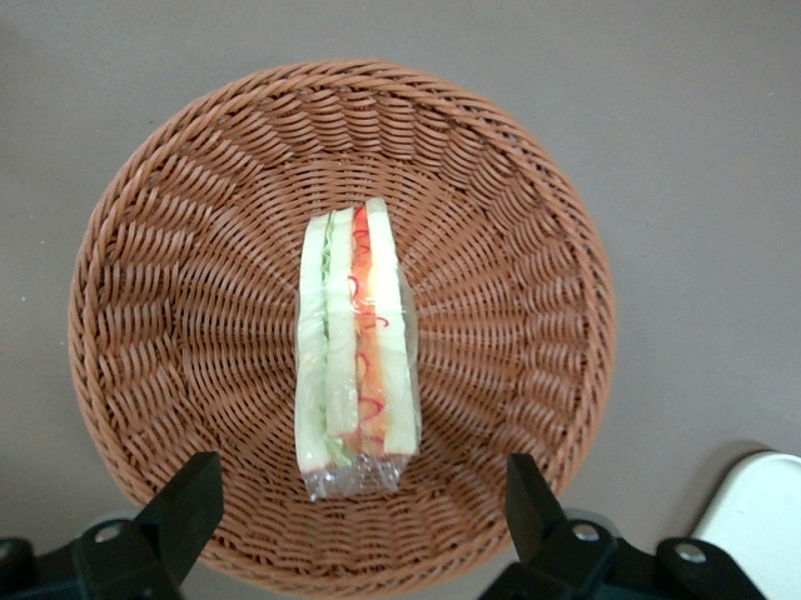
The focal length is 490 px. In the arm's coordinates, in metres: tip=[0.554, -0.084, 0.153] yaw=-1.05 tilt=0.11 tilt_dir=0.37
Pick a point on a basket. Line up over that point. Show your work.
Basket: at (182, 303)
Going straight down, the gripper lands at: (371, 438)
Error right in the picture ≈ -0.122 m
Error up in the picture ≈ 0.048 m
Picture right, in the arm's axes = (cos(yaw), sin(yaw)) = (cos(-1.05), sin(-1.05)) = (0.498, -0.867)
Picture up, in the arm's axes = (-sin(yaw), cos(yaw)) = (0.867, 0.498)
Move = error right × picture right + error up × picture up = -0.122 × (0.498, -0.867) + 0.048 × (0.867, 0.498) = (-0.019, 0.130) m
Goal = tip + move = (0.554, -0.084) + (-0.019, 0.130) = (0.535, 0.046) m
Distance to move = √((-0.019)² + 0.130²) = 0.131 m
Lined up before the move (within 0.02 m)? 0.131 ≥ 0.02, so no
